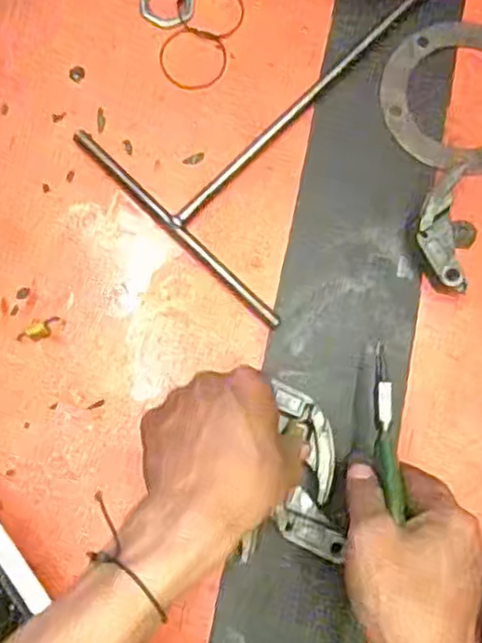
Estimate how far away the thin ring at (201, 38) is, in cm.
50.2
